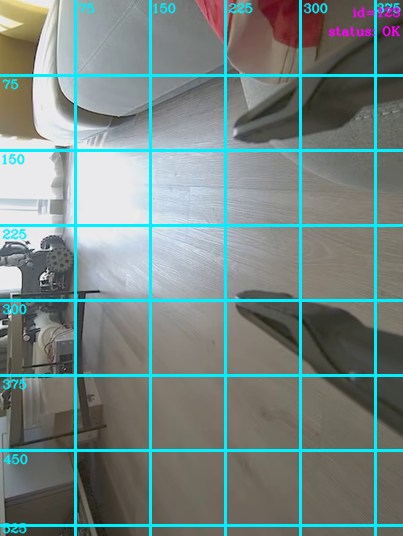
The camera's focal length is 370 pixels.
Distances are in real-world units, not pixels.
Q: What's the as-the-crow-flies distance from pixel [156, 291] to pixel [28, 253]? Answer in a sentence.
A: It comes to 2.07 m.
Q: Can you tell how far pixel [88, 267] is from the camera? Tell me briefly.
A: Around 2.59 m.
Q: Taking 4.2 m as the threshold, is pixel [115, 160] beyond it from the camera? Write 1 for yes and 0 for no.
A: 0
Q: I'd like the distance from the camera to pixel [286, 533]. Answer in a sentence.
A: It's 0.85 m away.
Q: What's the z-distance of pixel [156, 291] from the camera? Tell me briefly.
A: 1.46 m from the camera.
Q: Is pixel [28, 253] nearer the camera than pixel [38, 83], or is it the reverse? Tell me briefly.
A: Pixel [38, 83].
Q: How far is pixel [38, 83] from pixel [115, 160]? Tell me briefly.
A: roughly 0.54 m
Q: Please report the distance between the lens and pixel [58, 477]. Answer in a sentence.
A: It's 1.99 m away.
